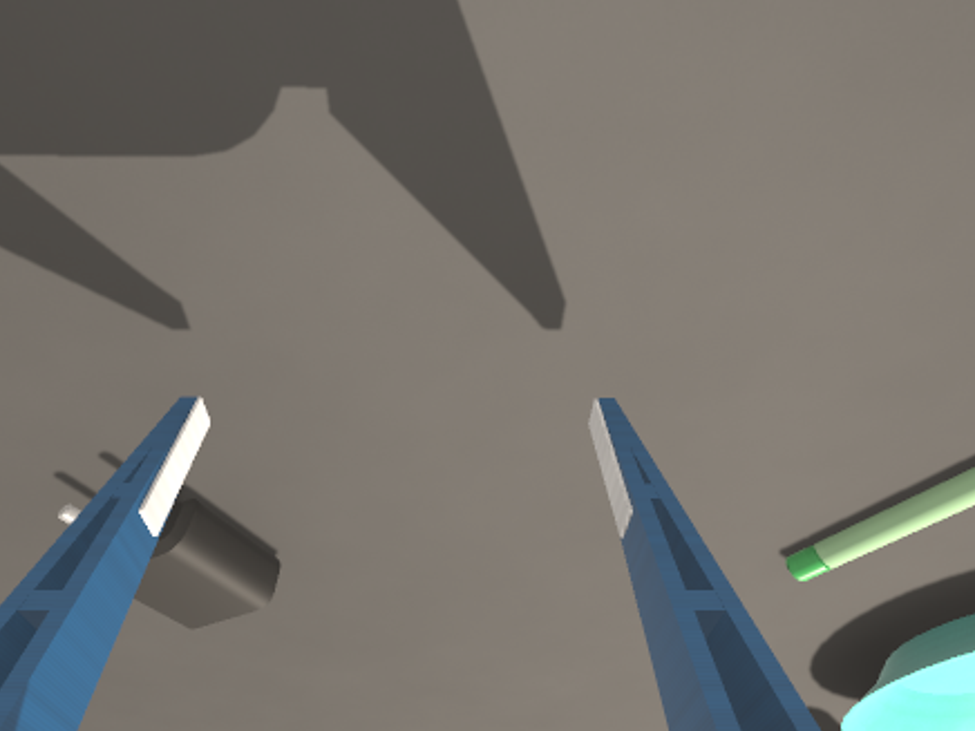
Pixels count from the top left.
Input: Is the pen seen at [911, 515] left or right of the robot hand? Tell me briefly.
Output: That's right.
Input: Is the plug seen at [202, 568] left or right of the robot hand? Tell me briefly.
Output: That's left.
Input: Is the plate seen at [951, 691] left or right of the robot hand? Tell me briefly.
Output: That's right.
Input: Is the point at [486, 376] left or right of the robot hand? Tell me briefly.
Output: That's right.
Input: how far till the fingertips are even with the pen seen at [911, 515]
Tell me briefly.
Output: 1.5 cm from the fingertips.
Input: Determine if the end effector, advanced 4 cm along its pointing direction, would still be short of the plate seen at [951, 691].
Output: No
